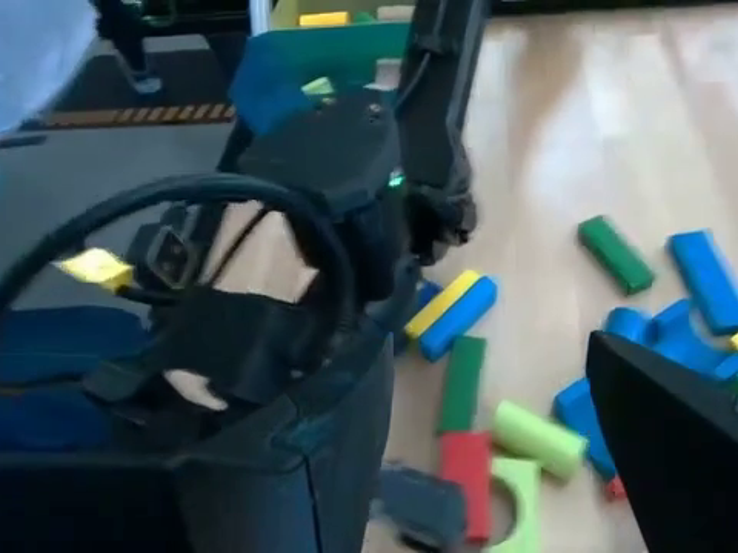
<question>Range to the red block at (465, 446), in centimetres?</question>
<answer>31.6 cm</answer>
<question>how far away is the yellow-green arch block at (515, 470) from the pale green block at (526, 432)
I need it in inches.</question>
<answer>1.0 in</answer>
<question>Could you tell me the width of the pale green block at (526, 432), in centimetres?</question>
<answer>2.6 cm</answer>
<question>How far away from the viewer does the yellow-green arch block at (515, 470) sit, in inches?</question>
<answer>12.0 in</answer>
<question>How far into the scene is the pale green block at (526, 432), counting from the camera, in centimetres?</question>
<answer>32.0 cm</answer>
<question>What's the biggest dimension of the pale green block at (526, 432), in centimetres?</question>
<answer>6.0 cm</answer>
